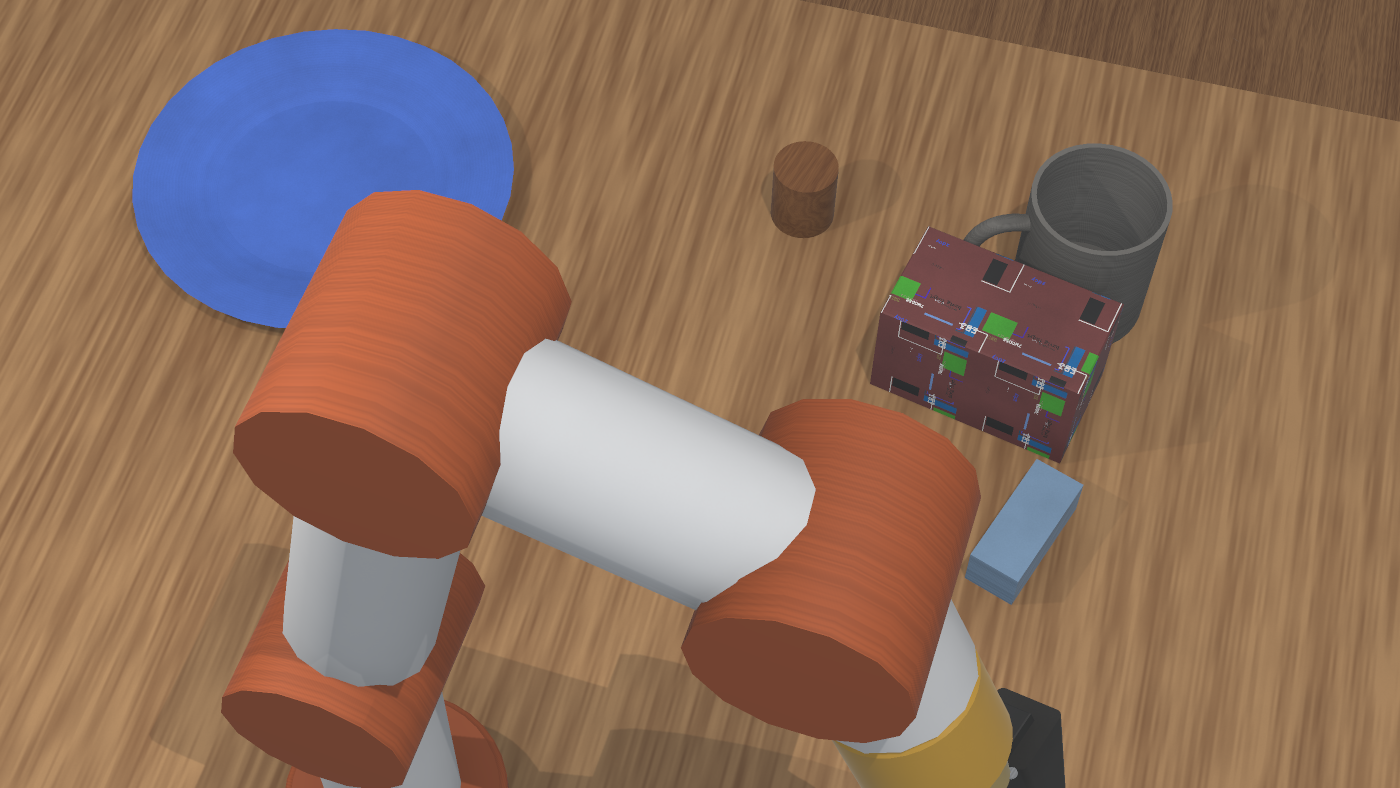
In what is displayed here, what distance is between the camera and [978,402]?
1.216 metres

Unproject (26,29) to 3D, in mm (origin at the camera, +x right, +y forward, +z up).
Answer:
(-428, 1389, 232)

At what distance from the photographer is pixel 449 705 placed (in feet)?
3.631

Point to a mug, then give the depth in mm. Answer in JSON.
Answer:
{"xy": [1094, 217], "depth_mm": 1282}

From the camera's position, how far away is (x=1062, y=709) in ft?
3.761

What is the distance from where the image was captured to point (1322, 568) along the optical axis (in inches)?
46.97

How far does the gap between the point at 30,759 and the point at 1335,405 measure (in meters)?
0.741

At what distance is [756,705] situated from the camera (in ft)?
2.564

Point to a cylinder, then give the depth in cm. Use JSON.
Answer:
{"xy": [804, 189], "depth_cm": 127.2}

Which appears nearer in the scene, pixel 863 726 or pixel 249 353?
pixel 863 726

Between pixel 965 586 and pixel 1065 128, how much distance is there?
1.082 ft

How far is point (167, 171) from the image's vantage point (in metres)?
1.314

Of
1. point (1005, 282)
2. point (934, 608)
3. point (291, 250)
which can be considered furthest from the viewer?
point (291, 250)

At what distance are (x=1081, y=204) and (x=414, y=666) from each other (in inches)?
21.68

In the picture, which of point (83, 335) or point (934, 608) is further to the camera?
point (83, 335)

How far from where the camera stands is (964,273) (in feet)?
3.953

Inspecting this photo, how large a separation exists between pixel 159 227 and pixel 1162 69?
1542 mm

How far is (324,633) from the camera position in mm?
856

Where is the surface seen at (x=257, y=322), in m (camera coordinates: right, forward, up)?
(-0.254, 1.252, 0.041)
